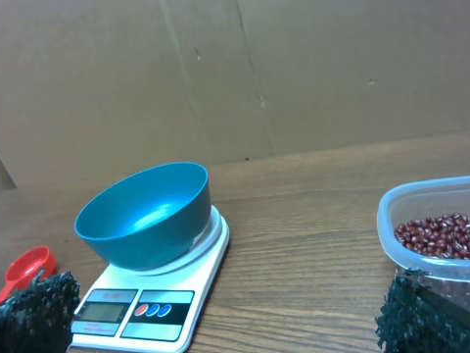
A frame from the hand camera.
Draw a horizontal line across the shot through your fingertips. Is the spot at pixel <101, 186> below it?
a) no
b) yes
a
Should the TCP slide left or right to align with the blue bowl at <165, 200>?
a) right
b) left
b
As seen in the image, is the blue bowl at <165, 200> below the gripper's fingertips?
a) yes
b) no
b
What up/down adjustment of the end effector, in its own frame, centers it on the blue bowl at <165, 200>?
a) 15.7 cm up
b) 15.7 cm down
b
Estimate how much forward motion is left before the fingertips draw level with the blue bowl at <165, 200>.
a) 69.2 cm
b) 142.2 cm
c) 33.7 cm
c
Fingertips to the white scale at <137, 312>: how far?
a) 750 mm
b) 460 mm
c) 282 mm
c
